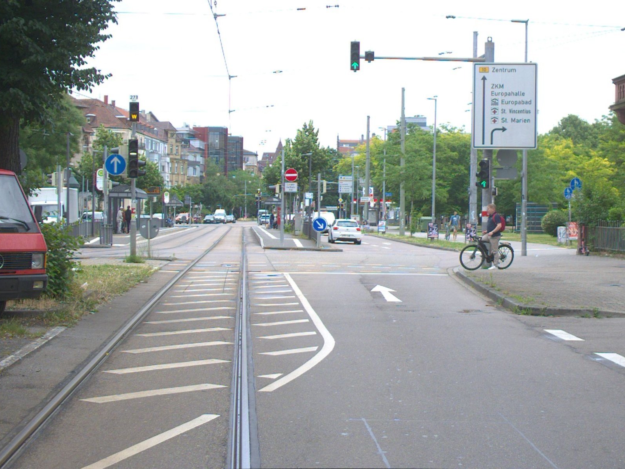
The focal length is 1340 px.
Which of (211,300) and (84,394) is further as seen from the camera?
(211,300)

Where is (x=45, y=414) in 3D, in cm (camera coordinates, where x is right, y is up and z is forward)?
(-200, -134, 1006)

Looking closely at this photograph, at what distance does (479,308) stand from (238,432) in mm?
12723

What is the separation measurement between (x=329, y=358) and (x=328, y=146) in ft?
202

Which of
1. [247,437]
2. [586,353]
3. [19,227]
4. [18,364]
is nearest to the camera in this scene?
[247,437]

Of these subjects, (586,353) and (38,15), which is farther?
(38,15)

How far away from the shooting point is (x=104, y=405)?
10.5 metres

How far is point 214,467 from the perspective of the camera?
807cm

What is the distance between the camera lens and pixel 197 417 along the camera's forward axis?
9.94 metres

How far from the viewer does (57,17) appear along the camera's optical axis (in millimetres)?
18378

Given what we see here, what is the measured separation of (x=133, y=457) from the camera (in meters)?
8.28

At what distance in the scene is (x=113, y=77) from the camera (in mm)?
19023

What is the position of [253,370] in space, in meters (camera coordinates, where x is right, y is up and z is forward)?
(-0.57, -1.30, 12.95)

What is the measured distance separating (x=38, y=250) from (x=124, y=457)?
826 centimetres

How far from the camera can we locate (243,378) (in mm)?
12317

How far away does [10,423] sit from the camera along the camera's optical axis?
9.56 meters

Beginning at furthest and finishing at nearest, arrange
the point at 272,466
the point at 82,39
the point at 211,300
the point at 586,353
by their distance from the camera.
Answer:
1. the point at 211,300
2. the point at 82,39
3. the point at 586,353
4. the point at 272,466

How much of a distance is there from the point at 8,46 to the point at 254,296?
7.45 meters

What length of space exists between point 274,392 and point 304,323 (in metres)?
6.76

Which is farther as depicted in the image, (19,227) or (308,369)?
(19,227)

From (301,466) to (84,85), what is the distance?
1200 centimetres

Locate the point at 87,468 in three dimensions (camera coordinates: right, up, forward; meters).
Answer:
(-1.33, -1.37, 7.93)

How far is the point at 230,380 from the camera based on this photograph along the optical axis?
1202 centimetres
